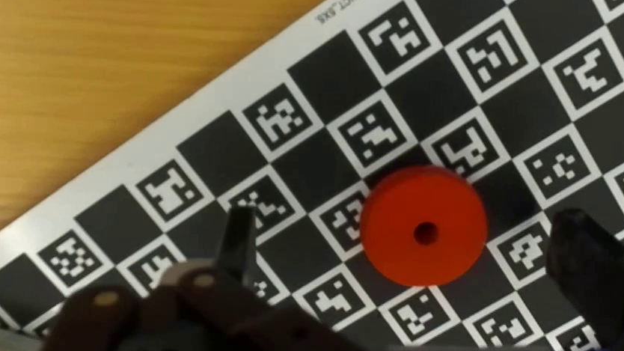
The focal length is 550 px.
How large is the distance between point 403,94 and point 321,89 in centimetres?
2.4

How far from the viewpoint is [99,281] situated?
0.176 metres

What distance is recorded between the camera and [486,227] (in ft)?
0.563

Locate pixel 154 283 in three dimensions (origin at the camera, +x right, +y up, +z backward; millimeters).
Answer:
(-50, -34, -176)

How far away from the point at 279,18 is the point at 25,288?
0.118 m

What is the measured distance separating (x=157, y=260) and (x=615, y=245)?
5.04 inches

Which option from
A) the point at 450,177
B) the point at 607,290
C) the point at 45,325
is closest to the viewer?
the point at 607,290

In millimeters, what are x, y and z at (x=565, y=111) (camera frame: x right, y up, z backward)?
(73, 19, -160)

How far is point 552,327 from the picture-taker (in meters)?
0.184

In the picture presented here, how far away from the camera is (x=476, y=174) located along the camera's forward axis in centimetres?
16.6

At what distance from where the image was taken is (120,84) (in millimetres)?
159

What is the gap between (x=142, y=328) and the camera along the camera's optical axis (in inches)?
4.29

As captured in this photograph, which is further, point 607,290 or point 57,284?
point 57,284

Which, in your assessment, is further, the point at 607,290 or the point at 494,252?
the point at 494,252

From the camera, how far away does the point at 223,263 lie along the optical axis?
126 millimetres

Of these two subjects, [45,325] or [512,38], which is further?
[45,325]

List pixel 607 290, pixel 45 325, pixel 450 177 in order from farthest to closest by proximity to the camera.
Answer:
pixel 45 325
pixel 450 177
pixel 607 290

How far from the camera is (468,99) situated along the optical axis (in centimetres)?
15.8

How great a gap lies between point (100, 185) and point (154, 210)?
18 millimetres

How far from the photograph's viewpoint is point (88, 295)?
0.106 meters

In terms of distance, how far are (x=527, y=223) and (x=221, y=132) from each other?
9.8 cm

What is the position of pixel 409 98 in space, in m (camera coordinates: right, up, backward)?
(0.028, 0.022, -0.158)
